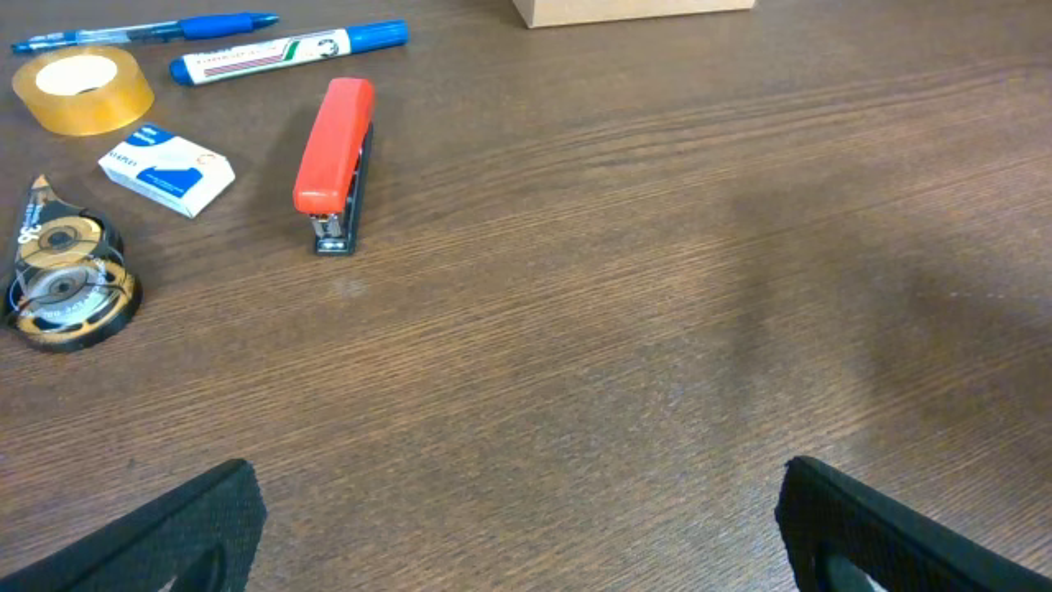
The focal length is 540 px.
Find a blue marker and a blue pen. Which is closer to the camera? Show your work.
Blue marker: at (199, 68), depth ~ 29.9 cm
Blue pen: at (217, 25), depth ~ 33.0 cm
Depths: 29.9 < 33.0
Closer to the camera: blue marker
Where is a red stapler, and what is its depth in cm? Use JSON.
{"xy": [334, 166], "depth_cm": 22.6}
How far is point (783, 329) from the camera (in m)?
0.25
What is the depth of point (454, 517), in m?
0.19
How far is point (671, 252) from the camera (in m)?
0.27
